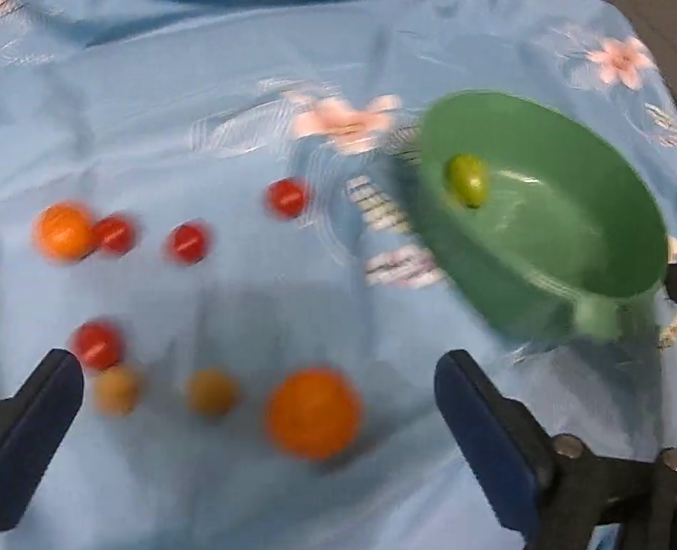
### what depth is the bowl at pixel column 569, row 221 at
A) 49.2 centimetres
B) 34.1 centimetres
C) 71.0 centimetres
B

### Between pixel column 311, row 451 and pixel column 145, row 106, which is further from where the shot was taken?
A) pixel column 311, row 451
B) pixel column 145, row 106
B

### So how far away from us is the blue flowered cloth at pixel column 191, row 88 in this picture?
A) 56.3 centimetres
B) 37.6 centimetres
B

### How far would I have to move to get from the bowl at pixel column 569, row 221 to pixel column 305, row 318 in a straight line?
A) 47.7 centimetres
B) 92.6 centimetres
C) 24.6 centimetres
C

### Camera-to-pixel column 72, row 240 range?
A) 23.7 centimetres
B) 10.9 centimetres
A

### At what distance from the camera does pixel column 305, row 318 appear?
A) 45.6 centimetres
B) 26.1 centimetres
B

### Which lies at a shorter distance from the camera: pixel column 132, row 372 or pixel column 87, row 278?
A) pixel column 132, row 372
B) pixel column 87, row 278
A

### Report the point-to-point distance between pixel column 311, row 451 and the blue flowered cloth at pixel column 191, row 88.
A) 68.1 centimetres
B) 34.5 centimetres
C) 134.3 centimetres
B

